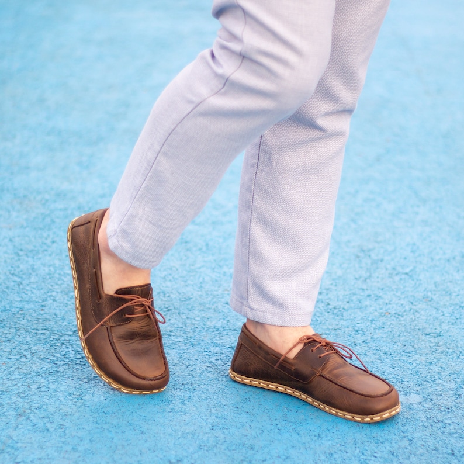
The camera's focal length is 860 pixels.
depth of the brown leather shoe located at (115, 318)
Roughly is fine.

approximately 1.2 m

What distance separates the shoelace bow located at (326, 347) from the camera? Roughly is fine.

approximately 1.3 m

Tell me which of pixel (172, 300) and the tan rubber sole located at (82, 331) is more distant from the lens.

pixel (172, 300)

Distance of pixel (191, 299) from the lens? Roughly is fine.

approximately 1.5 m

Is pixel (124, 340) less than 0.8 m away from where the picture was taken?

no

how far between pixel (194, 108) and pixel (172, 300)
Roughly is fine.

approximately 0.5 m

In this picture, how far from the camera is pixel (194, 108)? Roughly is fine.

approximately 1.1 m

